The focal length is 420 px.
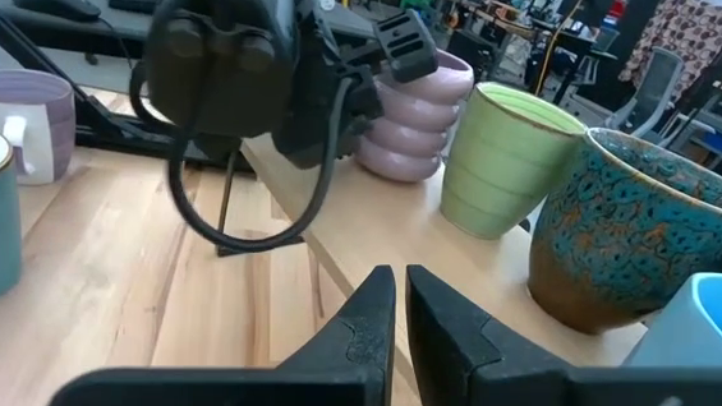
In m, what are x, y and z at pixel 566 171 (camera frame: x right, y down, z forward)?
(0.125, -0.019, 0.249)

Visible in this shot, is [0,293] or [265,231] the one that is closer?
[0,293]

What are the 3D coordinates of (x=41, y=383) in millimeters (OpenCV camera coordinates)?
(-226, 128, 290)

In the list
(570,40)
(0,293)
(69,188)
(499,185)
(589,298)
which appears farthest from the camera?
(570,40)

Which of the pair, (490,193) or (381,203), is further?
(381,203)

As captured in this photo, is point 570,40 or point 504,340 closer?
point 504,340

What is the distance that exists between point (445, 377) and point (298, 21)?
226 millimetres

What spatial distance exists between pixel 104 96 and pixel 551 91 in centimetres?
416.2

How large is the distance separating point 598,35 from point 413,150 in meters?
4.417

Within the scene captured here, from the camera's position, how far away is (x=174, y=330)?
35.5 centimetres

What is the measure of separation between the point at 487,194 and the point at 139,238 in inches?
13.84

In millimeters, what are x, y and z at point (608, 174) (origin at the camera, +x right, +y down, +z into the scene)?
(131, -15, 217)

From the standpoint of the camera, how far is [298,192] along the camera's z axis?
1.033ft

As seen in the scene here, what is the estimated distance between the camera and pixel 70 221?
42.3 cm

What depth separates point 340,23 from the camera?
957mm

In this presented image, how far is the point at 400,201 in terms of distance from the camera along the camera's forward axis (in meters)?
0.348

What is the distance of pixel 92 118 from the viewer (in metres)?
0.517

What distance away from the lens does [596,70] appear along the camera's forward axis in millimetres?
3930

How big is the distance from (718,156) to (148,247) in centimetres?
422.4

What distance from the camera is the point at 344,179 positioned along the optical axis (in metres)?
0.352

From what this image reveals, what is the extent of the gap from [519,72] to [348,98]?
416.2cm

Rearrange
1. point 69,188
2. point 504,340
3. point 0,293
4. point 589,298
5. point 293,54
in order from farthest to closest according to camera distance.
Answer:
point 69,188 → point 0,293 → point 589,298 → point 293,54 → point 504,340

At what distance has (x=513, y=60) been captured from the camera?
153.81 inches
